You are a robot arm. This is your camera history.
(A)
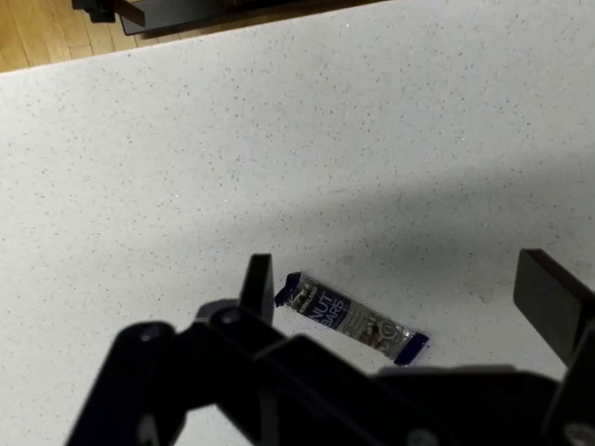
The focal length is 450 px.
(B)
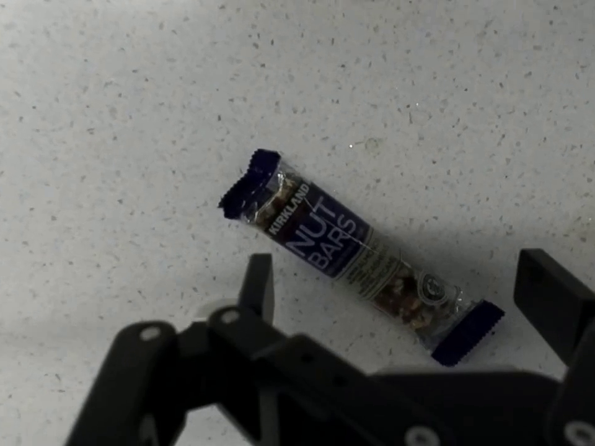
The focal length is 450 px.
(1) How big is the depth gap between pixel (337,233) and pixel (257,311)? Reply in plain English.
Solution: The depth offset of pixel (337,233) relative to pixel (257,311) is 4 in.
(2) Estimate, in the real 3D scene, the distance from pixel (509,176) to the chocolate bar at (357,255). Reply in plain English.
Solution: The 3D distance between pixel (509,176) and the chocolate bar at (357,255) comes to 4 in.
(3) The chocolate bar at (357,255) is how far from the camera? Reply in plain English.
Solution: The estimated depth of the chocolate bar at (357,255) from the camera is 9 in.
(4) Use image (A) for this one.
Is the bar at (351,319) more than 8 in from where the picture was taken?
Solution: yes
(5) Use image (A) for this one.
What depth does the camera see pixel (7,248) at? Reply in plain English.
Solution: The distance between the lens and pixel (7,248) is 18 in.
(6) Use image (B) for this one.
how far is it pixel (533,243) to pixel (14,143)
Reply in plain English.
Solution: The direct distance between pixel (533,243) and pixel (14,143) works out to 11 in.
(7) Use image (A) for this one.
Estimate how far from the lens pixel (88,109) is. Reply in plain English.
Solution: The scene depth at pixel (88,109) is 16 in.
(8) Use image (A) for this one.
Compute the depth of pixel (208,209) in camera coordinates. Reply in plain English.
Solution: Pixel (208,209) appears at a camera distance of 17 in.
